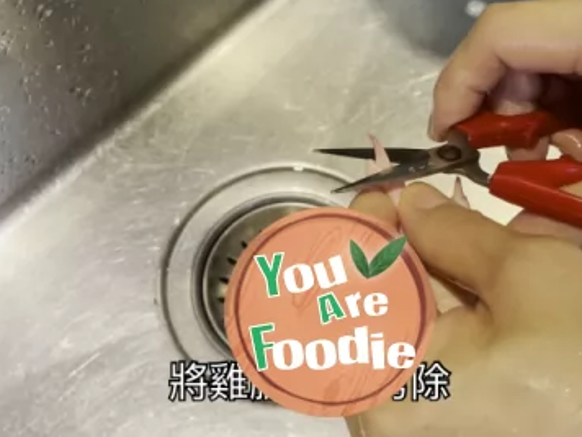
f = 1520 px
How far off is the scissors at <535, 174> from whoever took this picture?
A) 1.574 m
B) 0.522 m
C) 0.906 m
B) 0.522 m
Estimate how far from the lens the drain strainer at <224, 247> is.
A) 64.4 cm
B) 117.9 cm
A) 64.4 cm
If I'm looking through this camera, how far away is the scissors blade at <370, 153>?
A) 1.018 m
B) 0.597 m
B) 0.597 m
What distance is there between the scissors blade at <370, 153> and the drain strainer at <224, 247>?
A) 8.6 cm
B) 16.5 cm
A) 8.6 cm
